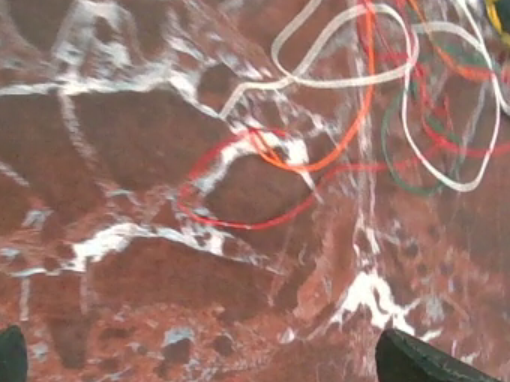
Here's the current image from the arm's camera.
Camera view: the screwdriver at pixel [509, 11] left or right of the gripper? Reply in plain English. To bring the tool in line with the screwdriver at pixel [509, 11], nudge it right.
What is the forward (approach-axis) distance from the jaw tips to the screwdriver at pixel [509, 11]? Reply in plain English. In the pointing direction, the distance still to close between the jaws and the screwdriver at pixel [509, 11] is 32.7cm.
